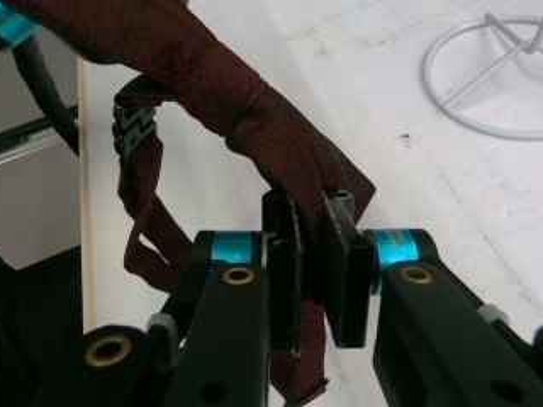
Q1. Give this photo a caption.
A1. A robot gripper pinches a dark red piece of fabric over a white table.

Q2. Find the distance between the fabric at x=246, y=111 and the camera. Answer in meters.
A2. I'd estimate 0.091 m.

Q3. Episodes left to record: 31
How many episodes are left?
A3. There are 31 episodes left to record.

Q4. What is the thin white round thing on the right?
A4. It is a white wire ring with crossing bars, like a small rack or stand.

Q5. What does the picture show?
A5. A black gripper with teal bands holds dark reddish-brown fabric with a strap above a scuffed white surface, with a white wire ring off to the right.

